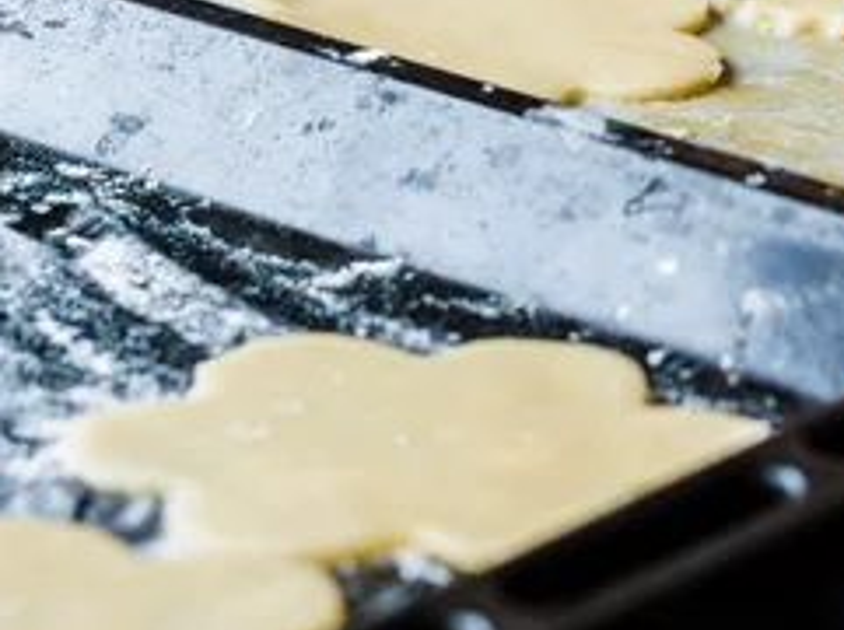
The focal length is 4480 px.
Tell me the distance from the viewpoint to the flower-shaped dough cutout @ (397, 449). 78.1 cm
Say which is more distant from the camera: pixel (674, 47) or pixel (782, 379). Pixel (674, 47)
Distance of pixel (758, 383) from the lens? 80.3 cm
